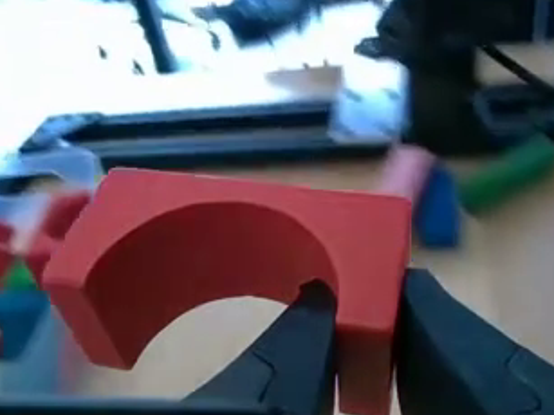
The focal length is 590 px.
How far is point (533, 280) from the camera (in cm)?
34.2
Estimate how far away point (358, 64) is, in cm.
54.4
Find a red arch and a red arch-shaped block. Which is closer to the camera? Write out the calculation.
Red arch: pixel (367, 345), depth: about 8.8 cm
Red arch-shaped block: pixel (230, 258), depth: about 11.4 cm
Depths: 8.8 < 11.4
Answer: red arch
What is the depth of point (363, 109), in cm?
48.2
